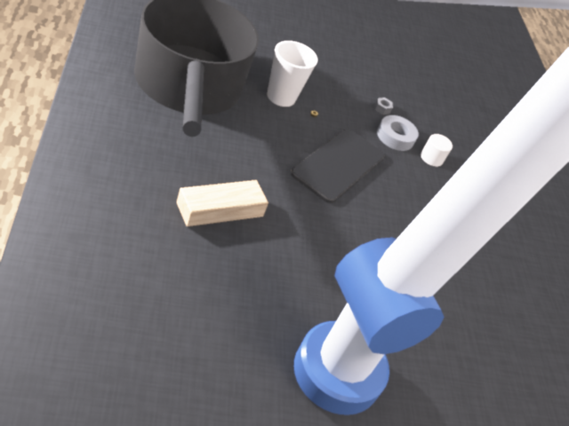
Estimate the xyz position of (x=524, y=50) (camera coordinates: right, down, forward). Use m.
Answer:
(0.494, -0.335, 1.482)

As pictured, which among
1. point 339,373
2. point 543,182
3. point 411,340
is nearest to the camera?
point 543,182

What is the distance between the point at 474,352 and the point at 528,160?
39.5 cm

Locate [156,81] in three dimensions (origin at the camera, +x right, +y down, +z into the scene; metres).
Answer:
(-0.181, -0.186, 1.020)

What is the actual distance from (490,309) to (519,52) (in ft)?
2.352

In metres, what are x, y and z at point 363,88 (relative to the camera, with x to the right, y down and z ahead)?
(0.133, -0.211, 1.218)

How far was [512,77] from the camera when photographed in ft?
4.557

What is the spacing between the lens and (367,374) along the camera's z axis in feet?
2.509

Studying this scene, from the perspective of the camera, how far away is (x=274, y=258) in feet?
2.964

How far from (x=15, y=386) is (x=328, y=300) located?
14.54 inches

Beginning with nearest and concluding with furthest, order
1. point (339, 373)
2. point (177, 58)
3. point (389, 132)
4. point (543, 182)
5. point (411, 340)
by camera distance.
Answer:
point (543, 182)
point (411, 340)
point (339, 373)
point (177, 58)
point (389, 132)

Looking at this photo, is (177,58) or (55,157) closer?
(55,157)

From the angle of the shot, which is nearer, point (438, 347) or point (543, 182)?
point (543, 182)

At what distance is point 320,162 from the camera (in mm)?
1041

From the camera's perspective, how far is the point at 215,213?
90.0 centimetres

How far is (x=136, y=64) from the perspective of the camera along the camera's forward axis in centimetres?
105.3

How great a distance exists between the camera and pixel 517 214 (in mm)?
1105

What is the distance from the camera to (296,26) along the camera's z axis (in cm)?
129.1

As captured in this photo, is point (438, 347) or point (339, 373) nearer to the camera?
point (339, 373)

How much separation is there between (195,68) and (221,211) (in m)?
0.201

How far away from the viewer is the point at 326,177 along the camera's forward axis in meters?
1.023

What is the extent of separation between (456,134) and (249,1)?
0.442 metres

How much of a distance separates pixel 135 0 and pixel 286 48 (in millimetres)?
290
